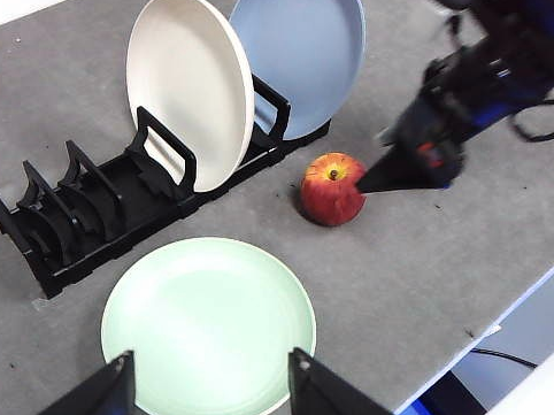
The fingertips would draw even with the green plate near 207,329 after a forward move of 34 centimeters.
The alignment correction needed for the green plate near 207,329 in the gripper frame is 1 centimeter left and 17 centimeters down.
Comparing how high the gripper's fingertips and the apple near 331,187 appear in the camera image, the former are lower.
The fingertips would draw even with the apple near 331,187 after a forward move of 42 centimeters.
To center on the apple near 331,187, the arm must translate right.
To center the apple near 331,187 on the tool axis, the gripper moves 12 centimeters right and 5 centimeters down.
